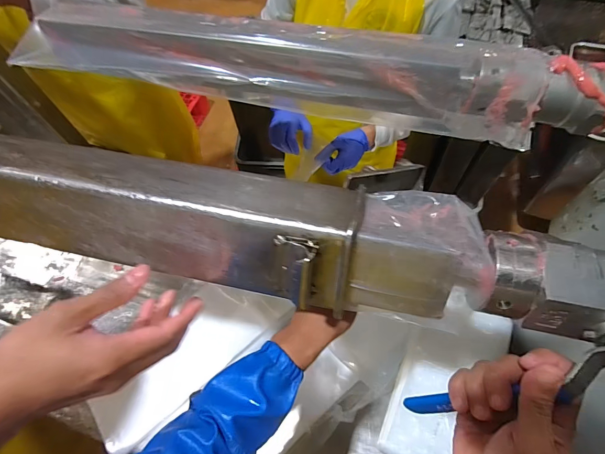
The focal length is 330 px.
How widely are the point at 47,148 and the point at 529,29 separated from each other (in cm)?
168.4

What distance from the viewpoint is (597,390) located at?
56.1cm

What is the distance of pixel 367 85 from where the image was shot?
44.7cm

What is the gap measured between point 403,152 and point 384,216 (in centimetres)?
104.5

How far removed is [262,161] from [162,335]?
1.202m

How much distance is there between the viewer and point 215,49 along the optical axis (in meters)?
0.451

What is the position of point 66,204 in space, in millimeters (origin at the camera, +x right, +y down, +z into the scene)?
(-230, -22, 326)

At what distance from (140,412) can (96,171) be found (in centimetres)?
60.8

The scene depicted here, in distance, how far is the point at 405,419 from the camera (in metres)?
0.649

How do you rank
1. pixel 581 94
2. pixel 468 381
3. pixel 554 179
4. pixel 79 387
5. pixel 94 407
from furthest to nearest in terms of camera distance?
1. pixel 554 179
2. pixel 94 407
3. pixel 581 94
4. pixel 468 381
5. pixel 79 387

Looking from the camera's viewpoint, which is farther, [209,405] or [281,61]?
[281,61]

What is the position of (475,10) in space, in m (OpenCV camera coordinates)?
(0.727, -0.912, 1.373)

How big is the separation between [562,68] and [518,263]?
0.291m

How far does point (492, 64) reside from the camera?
40.9 cm

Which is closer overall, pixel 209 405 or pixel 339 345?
pixel 209 405

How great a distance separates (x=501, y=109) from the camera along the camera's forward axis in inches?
16.42

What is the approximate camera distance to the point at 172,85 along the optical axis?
0.501 meters

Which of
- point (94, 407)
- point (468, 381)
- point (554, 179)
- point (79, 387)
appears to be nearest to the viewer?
point (79, 387)

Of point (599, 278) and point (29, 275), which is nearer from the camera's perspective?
point (599, 278)

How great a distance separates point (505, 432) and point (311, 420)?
19.47 inches

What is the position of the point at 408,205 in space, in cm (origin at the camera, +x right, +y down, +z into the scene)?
(10.0, -2.1, 31.2)

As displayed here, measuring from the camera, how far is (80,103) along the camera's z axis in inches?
35.00

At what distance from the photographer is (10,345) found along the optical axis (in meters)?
0.236
